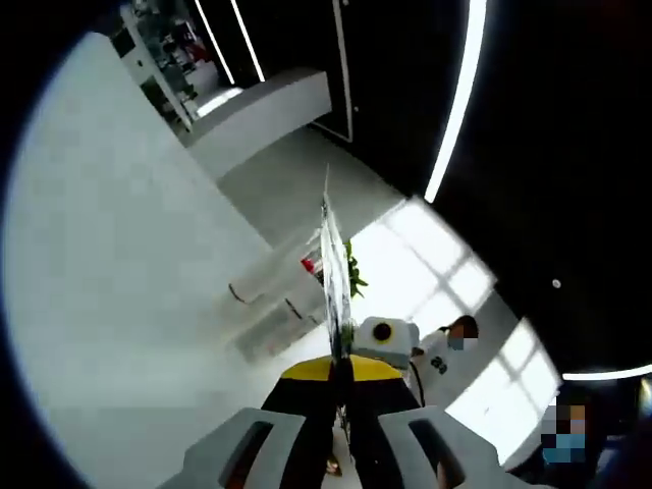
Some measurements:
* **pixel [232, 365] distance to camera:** 17.7 cm.
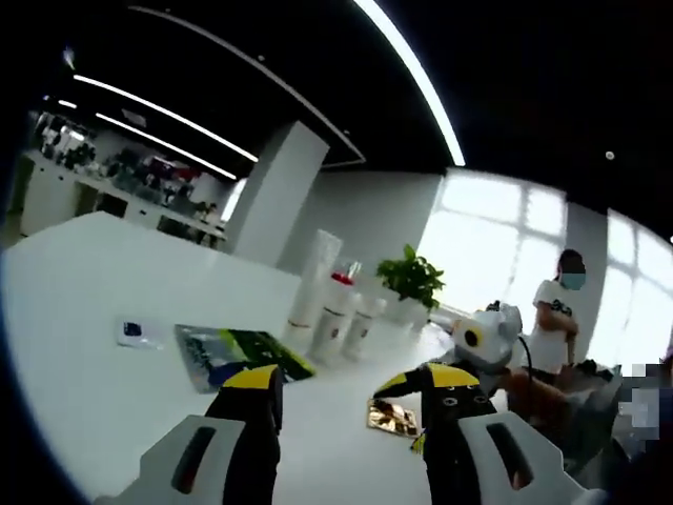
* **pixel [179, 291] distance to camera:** 30.8 cm.
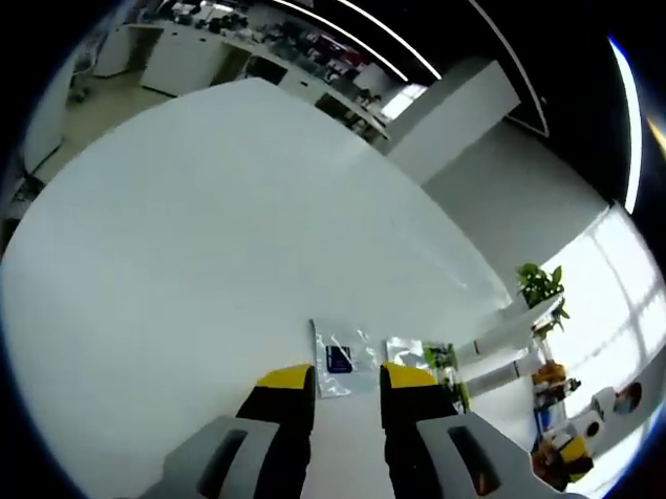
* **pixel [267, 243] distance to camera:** 18.2 cm.
